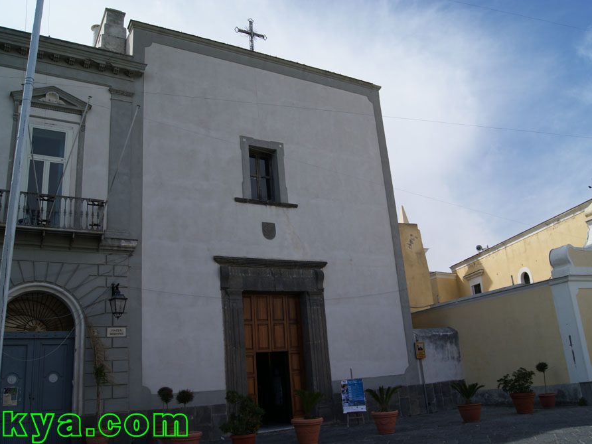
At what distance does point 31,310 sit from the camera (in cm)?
1046

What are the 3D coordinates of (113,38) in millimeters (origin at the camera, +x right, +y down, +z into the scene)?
(-4492, -4516, 13280)

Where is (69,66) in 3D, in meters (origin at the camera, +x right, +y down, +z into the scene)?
(-5.03, -3.46, 11.99)

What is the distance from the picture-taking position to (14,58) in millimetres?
11363

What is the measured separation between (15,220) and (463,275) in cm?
2629

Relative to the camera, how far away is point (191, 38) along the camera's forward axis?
13825mm

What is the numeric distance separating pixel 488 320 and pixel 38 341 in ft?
38.2

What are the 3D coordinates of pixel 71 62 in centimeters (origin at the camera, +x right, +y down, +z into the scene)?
(-498, -353, 1198)

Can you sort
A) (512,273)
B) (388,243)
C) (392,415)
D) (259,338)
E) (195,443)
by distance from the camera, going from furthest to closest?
(512,273) > (388,243) > (259,338) > (392,415) > (195,443)

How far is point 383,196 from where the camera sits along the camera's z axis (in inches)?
626

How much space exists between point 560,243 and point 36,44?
21.2 metres

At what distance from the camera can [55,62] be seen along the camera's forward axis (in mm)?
11837

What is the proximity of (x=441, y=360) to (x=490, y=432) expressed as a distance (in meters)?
5.64

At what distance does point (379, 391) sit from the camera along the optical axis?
11.3 metres

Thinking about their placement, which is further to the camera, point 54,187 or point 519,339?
point 519,339

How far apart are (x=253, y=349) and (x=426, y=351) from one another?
5.30 m

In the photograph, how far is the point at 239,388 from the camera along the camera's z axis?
11.8 metres

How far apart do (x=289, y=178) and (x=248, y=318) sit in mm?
3860

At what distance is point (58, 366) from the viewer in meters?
10.3

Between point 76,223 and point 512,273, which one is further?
point 512,273

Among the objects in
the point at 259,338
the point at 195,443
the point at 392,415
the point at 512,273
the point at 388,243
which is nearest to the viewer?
the point at 195,443

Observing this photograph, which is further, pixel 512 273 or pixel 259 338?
pixel 512 273

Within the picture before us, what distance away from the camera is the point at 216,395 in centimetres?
1158
